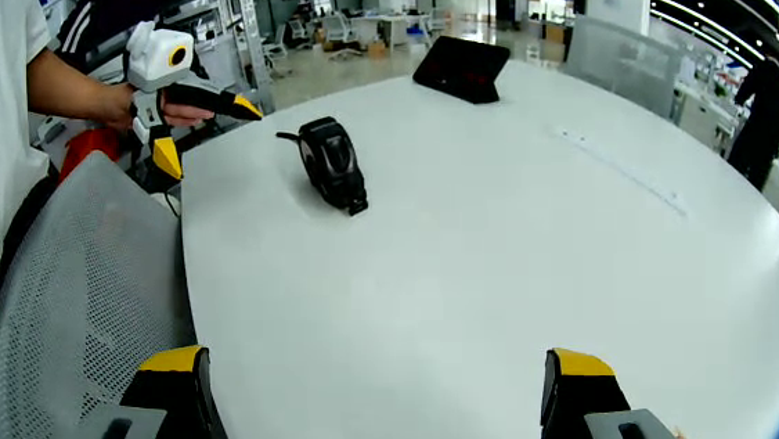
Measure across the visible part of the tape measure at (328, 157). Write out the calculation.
True span: about 11.4 cm
Edge pixels: (305, 124), (365, 208)
Apparent span = sqrt((365 - 305)^2 + (208 - 124)^2) = 103 px
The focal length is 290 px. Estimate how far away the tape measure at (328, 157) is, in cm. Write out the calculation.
Depth = focal length * true span / apparent span = 290 * 11.4 / 103 = 32.1 cm
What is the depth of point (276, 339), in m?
0.202
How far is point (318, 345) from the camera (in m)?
0.198
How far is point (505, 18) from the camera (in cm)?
440.7
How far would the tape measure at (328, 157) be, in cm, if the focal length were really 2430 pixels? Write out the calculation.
Depth = focal length * true span / apparent span = 2430 * 11.4 / 103 = 269.0 cm
